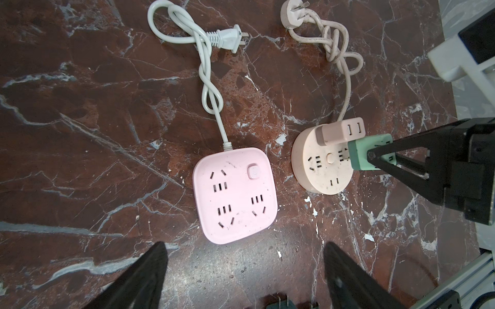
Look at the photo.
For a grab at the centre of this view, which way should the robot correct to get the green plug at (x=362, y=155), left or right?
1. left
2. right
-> 2
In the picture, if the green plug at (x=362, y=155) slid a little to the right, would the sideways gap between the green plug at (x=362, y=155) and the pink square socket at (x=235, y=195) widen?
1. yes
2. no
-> 1
